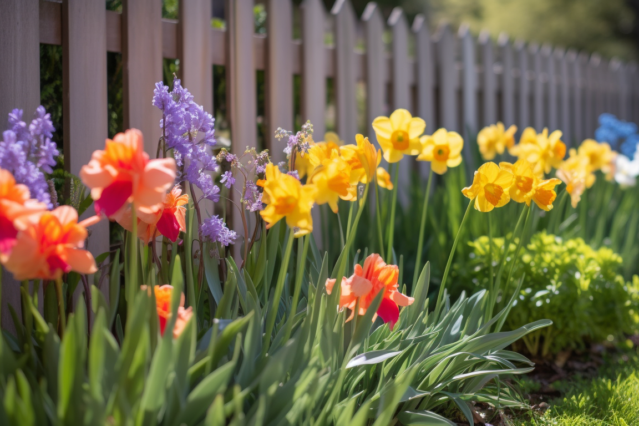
Operator: how far between the purple hyacinth located at (188, 136) and the green stalk located at (277, 292)
Robot: about 10.2 inches
Operator: Next: the green stalk located at (277, 292) or the purple hyacinth located at (188, 136), which is closer to the camera?
Robot: the green stalk
Operator: Estimate depth: the spot at pixel (42, 31).
Robot: about 39.9 inches
Operator: Camera-to-spot at pixel (147, 180) range?
Robot: about 27.6 inches
